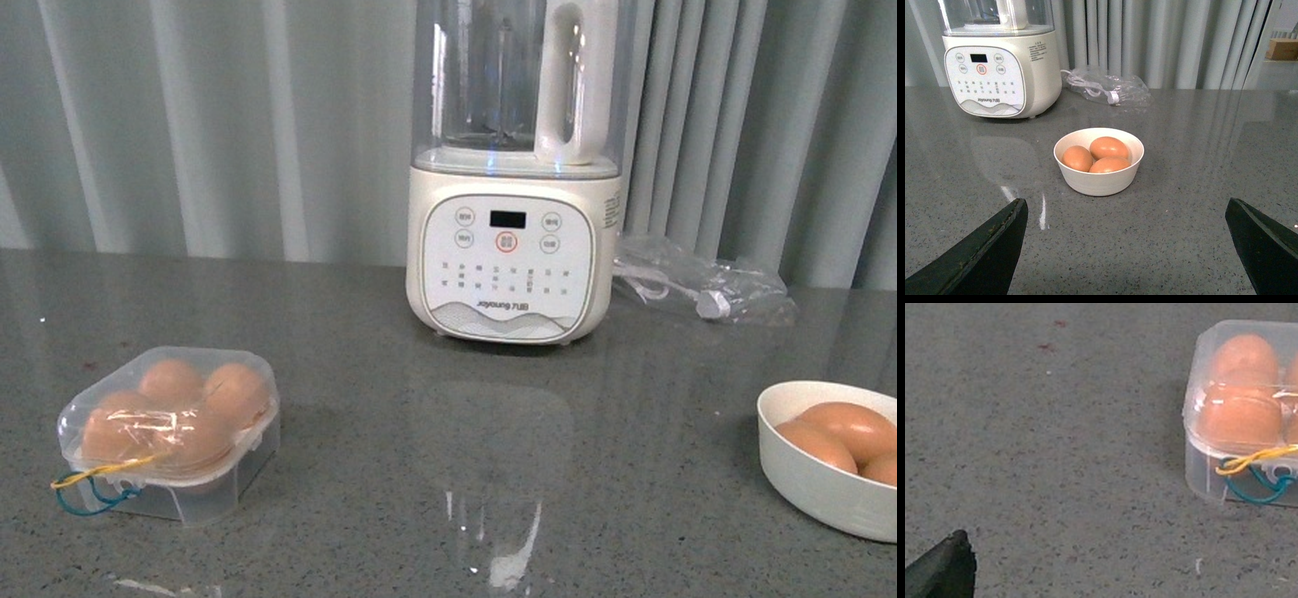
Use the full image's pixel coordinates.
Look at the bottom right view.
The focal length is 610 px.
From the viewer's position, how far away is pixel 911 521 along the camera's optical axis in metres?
0.306

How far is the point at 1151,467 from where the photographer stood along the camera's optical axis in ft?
1.110

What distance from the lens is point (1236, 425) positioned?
0.289 metres

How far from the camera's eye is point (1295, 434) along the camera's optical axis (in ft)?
0.955

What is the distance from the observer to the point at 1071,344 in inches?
18.54

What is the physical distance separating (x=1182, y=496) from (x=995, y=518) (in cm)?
9.5

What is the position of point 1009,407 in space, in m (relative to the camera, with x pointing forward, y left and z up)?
(0.393, 0.057, 0.028)

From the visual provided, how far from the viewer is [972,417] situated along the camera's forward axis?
0.383 metres

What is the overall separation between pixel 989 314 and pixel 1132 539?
0.980 ft

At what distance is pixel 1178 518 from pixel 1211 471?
2.9 centimetres

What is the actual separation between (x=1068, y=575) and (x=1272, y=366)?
15.7cm

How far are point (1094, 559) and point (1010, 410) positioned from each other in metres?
0.144

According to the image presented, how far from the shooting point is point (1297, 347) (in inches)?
13.05

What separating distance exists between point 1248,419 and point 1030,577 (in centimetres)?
12.5

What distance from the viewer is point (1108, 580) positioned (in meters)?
0.271

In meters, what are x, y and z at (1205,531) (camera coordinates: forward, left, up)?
(0.295, -0.051, -0.040)

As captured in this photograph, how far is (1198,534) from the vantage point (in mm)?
293

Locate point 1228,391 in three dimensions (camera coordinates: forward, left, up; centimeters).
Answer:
(29.6, -6.3, 2.9)

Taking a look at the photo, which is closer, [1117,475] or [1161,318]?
[1117,475]

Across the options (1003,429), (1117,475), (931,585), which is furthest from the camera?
(1003,429)

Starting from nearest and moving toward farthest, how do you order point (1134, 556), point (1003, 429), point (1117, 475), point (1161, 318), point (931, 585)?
point (931, 585) < point (1134, 556) < point (1117, 475) < point (1003, 429) < point (1161, 318)

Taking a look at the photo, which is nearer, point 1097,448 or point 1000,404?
point 1097,448
